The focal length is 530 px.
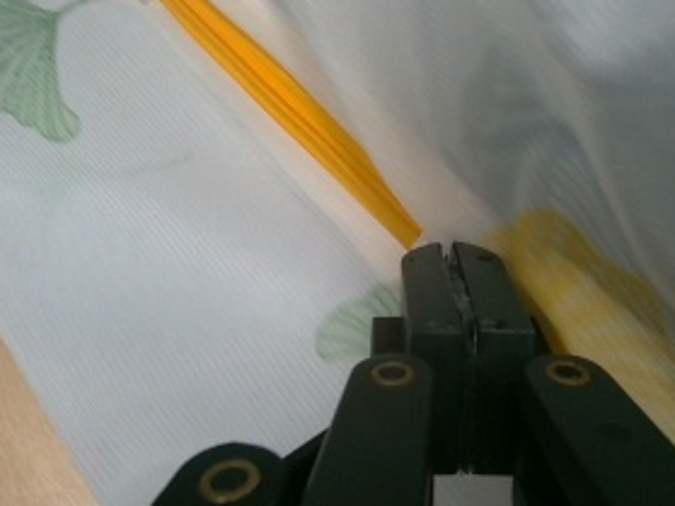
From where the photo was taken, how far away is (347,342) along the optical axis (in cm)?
11.1

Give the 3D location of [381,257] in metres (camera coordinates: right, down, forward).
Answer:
(0.010, 0.001, 0.112)

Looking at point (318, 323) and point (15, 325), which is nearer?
point (318, 323)

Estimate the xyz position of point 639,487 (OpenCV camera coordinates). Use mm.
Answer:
(28, 22, 46)

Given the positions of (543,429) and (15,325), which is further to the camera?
(15,325)

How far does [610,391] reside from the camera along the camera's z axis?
0.194 ft

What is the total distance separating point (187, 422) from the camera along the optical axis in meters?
0.119

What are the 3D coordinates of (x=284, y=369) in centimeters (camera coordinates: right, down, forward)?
(-1.1, 2.5, 11.5)

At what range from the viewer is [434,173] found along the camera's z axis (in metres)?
0.100

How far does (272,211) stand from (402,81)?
46 mm

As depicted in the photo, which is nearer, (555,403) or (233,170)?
(555,403)

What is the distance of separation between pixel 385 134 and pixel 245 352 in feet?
0.180

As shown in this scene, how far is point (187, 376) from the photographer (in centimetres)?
11.9

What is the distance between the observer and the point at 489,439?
0.242 ft

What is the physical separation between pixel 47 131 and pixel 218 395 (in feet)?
0.291

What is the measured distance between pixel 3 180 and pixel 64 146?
0.089ft

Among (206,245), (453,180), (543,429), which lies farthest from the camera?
(206,245)

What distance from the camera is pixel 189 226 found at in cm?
13.1

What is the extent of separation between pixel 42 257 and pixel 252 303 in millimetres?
67

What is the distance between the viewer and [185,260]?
0.417ft

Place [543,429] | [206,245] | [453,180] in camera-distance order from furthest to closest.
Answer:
[206,245] → [453,180] → [543,429]

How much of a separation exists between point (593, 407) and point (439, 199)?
0.177 feet

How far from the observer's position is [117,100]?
0.490 ft
